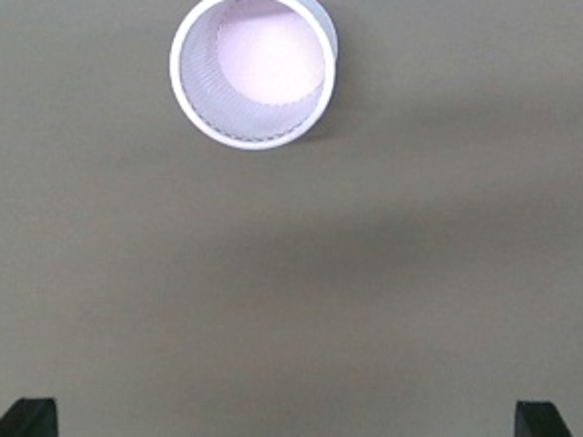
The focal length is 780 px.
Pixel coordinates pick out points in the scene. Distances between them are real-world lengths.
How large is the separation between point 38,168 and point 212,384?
20.2cm

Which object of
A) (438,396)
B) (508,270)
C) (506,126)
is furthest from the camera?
(438,396)

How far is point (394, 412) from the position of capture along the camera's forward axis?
23.18 inches

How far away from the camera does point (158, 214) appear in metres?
0.555

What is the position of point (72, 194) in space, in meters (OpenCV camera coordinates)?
(-0.153, -0.018, 0.556)

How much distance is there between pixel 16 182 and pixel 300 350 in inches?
9.25

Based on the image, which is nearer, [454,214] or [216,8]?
[216,8]

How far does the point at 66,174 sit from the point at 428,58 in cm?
26.3

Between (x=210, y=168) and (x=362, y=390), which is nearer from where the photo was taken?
(x=210, y=168)

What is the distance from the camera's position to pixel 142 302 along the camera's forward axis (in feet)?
1.898

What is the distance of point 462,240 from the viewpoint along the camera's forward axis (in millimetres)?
539

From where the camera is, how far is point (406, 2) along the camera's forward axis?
489mm

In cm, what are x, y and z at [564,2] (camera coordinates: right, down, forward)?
(17.6, -13.9, 47.9)

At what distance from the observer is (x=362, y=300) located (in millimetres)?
561

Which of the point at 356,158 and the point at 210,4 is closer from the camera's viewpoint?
the point at 210,4

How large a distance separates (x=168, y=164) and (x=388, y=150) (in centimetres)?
15.2

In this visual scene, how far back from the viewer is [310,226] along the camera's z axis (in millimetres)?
546

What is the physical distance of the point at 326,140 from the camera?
52.5 centimetres

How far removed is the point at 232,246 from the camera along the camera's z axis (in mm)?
557

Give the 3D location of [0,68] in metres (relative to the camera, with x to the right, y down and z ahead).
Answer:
(-0.198, -0.103, 0.531)

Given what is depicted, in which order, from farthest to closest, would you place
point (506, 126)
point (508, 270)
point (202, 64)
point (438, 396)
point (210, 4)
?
1. point (438, 396)
2. point (508, 270)
3. point (506, 126)
4. point (202, 64)
5. point (210, 4)

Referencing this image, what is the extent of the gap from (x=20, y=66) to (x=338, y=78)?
0.217 meters

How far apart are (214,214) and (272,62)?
0.116m
